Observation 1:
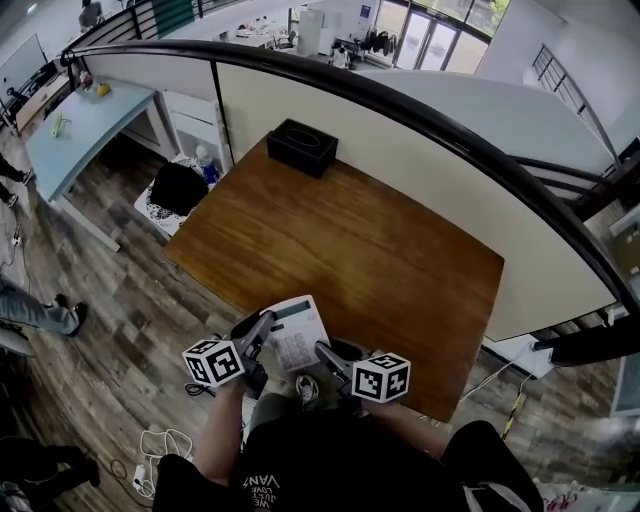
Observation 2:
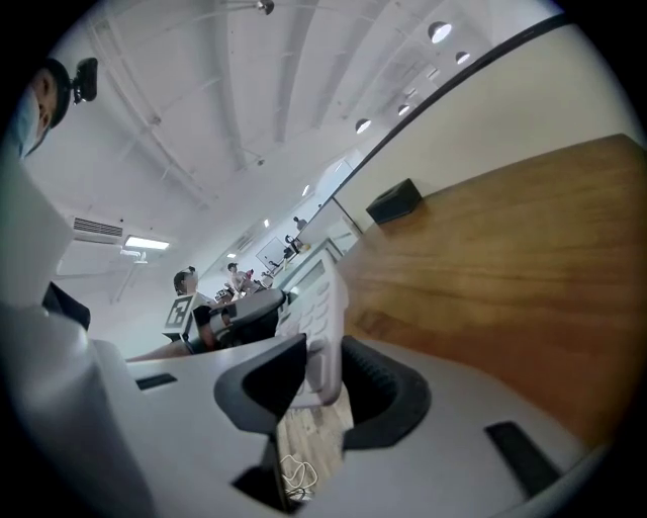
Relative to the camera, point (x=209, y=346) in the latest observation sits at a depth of 152 millimetres.
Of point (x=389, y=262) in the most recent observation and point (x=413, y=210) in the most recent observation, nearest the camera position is point (x=389, y=262) in the most recent observation.
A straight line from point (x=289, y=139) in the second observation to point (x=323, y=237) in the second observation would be 3515 millimetres long.
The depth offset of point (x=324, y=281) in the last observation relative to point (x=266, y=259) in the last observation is -4847 millimetres.
